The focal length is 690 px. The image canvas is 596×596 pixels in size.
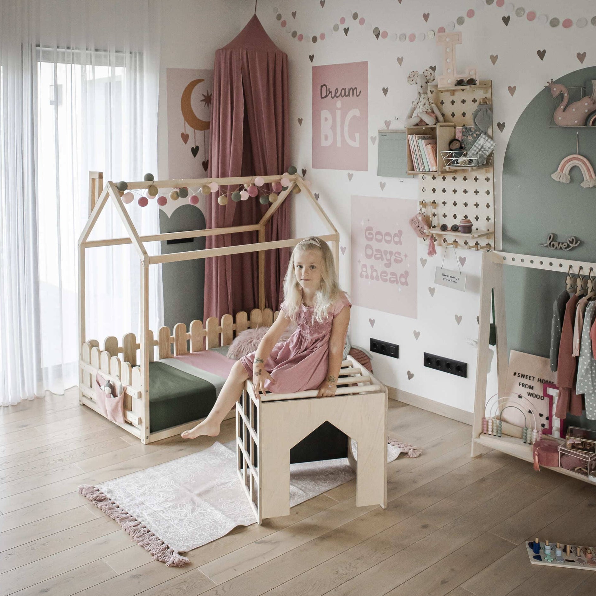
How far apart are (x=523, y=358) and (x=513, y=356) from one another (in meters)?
0.05

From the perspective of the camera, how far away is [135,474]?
2958mm

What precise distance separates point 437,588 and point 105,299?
100 inches

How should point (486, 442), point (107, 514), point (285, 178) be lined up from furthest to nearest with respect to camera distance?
point (285, 178) → point (486, 442) → point (107, 514)

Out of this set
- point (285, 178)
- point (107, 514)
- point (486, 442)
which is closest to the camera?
point (107, 514)

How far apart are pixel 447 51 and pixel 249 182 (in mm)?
1278

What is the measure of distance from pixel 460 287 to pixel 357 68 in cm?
134

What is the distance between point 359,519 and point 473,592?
21.6 inches

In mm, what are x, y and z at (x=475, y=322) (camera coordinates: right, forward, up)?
(878, 3413, -122)

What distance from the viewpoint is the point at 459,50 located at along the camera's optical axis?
10.7 feet

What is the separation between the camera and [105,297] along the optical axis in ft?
13.1

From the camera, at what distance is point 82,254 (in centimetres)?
365

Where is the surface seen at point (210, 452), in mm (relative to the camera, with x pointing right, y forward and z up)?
(-401, 3175, -708)

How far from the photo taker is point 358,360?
388 centimetres

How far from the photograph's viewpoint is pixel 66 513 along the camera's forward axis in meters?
2.63

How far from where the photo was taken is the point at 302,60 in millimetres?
4105

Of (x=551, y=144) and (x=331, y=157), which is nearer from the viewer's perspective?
(x=551, y=144)

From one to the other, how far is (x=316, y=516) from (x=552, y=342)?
3.94ft

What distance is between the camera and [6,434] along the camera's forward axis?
132 inches

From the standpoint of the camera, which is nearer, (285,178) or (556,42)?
(556,42)

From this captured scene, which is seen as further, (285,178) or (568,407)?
(285,178)

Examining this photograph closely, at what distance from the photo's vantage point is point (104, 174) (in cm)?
389

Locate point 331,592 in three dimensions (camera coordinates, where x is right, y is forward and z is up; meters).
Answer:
(0.10, 2.16, -0.92)
